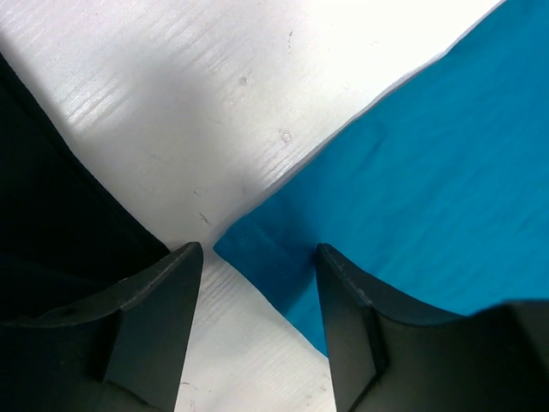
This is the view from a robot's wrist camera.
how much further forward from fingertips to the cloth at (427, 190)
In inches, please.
Still 1.5 inches.

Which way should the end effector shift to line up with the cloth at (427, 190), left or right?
Right!

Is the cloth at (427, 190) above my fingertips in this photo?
Yes.

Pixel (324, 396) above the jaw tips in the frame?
No.

